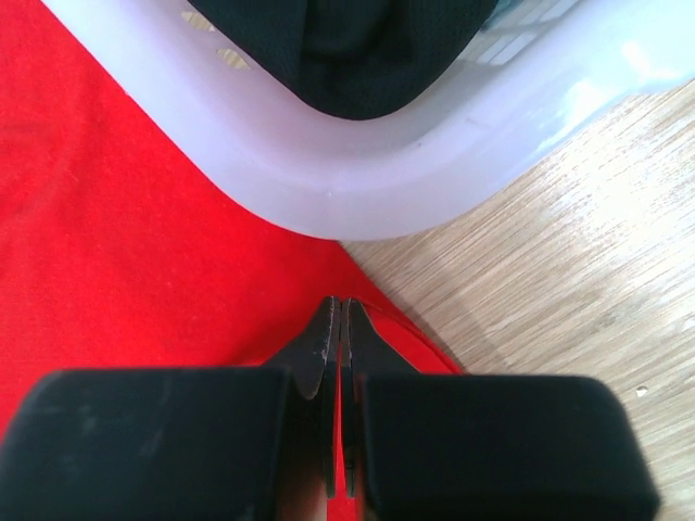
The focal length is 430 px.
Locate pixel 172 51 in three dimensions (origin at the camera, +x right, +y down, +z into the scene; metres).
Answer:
(-0.034, -0.040, 0.081)

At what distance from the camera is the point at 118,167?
0.672ft

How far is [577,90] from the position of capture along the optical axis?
0.06 metres

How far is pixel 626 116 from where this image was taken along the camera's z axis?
14.9 cm

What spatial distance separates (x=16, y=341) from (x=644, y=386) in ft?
1.09

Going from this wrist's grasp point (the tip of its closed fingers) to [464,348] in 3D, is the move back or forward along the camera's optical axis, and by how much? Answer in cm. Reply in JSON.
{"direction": "forward", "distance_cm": 3.8}

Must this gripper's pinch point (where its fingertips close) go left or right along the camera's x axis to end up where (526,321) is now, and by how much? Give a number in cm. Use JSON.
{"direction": "right", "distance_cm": 7.7}

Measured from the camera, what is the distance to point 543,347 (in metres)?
0.18

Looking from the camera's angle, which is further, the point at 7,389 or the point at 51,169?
the point at 7,389

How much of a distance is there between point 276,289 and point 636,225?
0.15 m

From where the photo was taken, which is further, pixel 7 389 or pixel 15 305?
pixel 7 389

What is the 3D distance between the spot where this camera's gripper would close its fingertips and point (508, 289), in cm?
7.4

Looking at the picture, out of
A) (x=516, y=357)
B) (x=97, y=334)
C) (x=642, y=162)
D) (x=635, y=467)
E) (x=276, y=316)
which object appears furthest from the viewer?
(x=97, y=334)

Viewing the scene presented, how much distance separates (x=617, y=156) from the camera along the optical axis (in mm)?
153

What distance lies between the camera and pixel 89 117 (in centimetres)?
20.1

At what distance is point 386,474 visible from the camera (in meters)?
0.03

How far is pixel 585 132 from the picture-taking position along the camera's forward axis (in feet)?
0.51

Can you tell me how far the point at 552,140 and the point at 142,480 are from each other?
67 millimetres

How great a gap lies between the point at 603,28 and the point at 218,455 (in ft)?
0.24

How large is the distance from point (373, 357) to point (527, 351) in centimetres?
11.4

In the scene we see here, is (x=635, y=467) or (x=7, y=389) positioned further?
(x=7, y=389)

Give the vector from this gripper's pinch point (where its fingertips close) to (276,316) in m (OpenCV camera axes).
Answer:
(-0.032, 0.009, 0.056)

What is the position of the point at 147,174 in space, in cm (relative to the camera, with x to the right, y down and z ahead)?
(-9.6, -4.1, 20.2)

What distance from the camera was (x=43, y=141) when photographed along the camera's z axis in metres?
0.21

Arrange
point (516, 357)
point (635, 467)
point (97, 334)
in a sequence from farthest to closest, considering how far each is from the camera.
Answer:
point (97, 334) → point (516, 357) → point (635, 467)

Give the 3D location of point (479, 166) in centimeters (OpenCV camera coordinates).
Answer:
(2.1, -1.5, 6.9)

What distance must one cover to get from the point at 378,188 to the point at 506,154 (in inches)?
0.84
